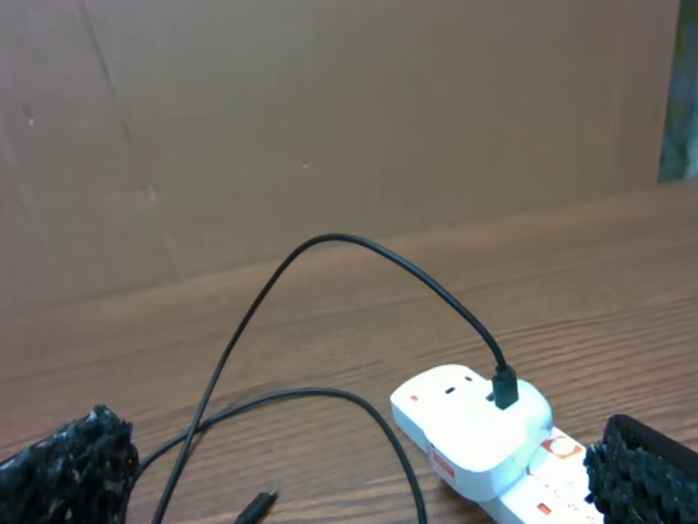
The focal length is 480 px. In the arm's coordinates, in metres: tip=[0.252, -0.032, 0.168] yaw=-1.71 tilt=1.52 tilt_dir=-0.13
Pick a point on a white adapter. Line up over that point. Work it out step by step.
White adapter: at (471, 421)
Spot straight below the gripper: below the picture
Error right in the picture: about 0.036 m
Error up in the picture: about 0.125 m
Picture right, in the arm's axes = (cos(yaw), sin(yaw)) = (cos(-1.71), sin(-1.71)) = (-0.139, -0.990)
Picture up, in the arm's axes = (-sin(yaw), cos(yaw)) = (0.990, -0.139)
Move = error right * picture right + error up * picture up = 0.036 * (-0.139, -0.990) + 0.125 * (0.990, -0.139) = (0.119, -0.053) m
New position = tip + move = (0.252, -0.032) + (0.119, -0.053) = (0.371, -0.085) m
Length of the move = sqrt(0.119^2 + (-0.053)^2) = 0.130 m
Lined up already (within 0.02 m)? 0.130 >= 0.02, so no
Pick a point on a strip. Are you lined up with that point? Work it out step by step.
Strip: at (546, 495)
Spot straight below the gripper: below the picture
Error right in the picture: about 0.066 m
Error up in the picture: about 0.091 m
Picture right, in the arm's axes = (cos(yaw), sin(yaw)) = (cos(-1.71), sin(-1.71)) = (-0.139, -0.990)
Picture up, in the arm's axes = (-sin(yaw), cos(yaw)) = (0.990, -0.139)
Move = error right * picture right + error up * picture up = 0.066 * (-0.139, -0.990) + 0.091 * (0.990, -0.139) = (0.081, -0.078) m
New position = tip + move = (0.252, -0.032) + (0.081, -0.078) = (0.333, -0.110) m
Length of the move = sqrt(0.081^2 + (-0.078)^2) = 0.112 m
Lined up (within 0.02 m)? 0.112 >= 0.02, so no
